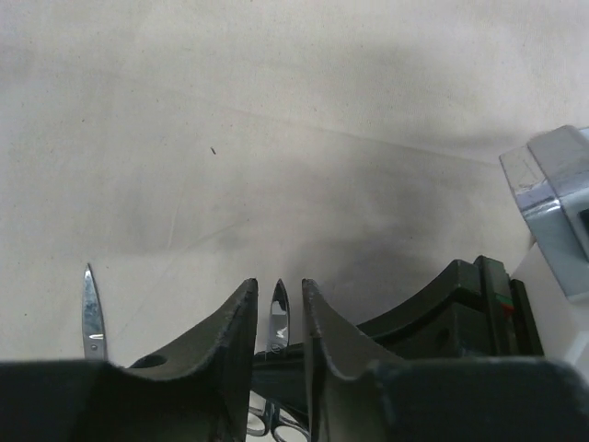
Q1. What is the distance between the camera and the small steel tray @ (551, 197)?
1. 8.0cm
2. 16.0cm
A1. 1

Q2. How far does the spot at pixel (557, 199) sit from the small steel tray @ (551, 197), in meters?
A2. 0.001m

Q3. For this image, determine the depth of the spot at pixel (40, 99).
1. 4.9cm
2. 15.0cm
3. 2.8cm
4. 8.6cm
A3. 2

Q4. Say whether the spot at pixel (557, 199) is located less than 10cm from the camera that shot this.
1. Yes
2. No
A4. 1

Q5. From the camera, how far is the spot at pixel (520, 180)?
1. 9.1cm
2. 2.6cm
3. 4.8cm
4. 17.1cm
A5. 1

